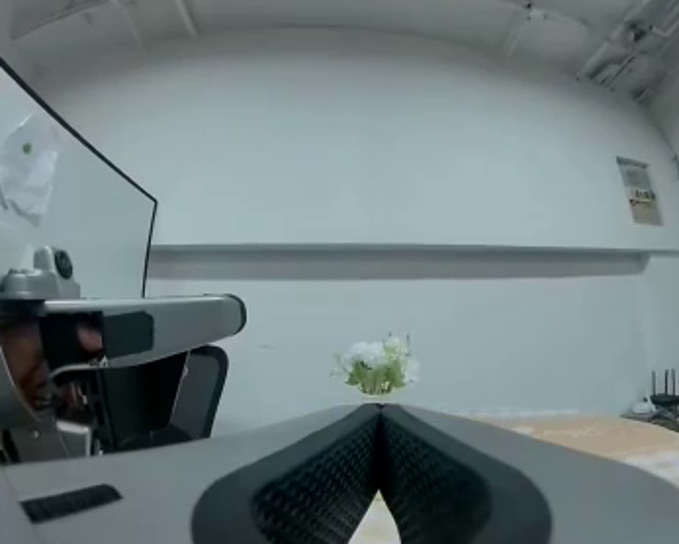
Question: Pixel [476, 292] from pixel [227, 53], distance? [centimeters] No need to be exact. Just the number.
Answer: 215

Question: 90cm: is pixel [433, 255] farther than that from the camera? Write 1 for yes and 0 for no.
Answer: 1

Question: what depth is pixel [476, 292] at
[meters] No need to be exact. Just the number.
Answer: 1.46

